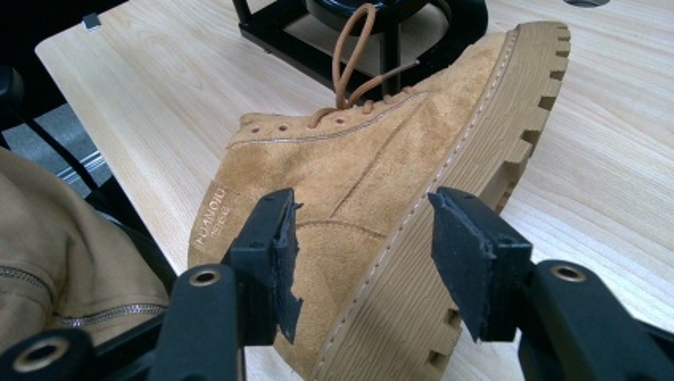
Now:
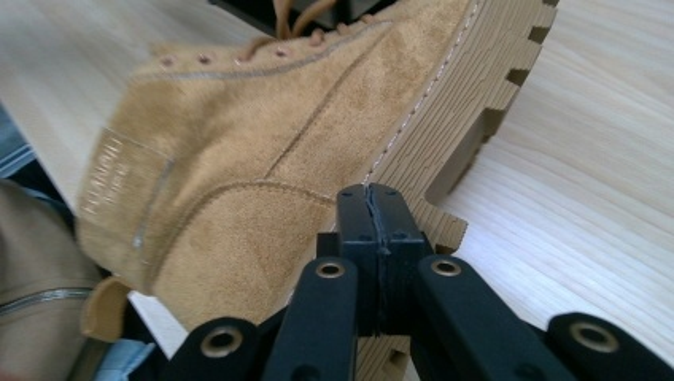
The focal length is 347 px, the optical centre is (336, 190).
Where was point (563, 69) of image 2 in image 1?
[590, 121]
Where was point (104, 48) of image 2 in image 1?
[174, 89]
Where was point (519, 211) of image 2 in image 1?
[550, 252]
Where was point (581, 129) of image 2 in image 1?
[607, 178]
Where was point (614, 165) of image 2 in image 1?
[640, 213]
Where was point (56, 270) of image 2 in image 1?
[133, 285]
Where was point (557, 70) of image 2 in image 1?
[584, 123]
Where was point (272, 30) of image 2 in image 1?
[323, 79]
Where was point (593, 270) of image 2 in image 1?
hidden
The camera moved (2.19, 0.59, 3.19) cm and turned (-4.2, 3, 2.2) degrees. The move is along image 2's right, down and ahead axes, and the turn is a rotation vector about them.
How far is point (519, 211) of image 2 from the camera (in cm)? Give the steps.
In image 1: (550, 252)
Lens distortion: small
Corrected for the turn = (550, 252) rotated by (4.2, -3, -2.2) degrees = (525, 217)
Parallax in x = 525 - 519 = 6 px, too small to triangulate
Depth ~ 20.5 cm
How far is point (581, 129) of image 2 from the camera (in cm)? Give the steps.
In image 1: (607, 178)
Lens distortion: small
Corrected for the turn = (607, 178) rotated by (4.2, -3, -2.2) degrees = (579, 144)
Parallax in y = 144 - 129 = 15 px
Pixels from centre = 144 - 190 = -46 px
Depth = (focal length * move down - pixels from centre * move ahead) / parallax = (347 * 0.59 - (-46) * 3.19) / 15 = (204.73 - (-146.74)) / 15 = 351.47 / 15 = 23.4 cm
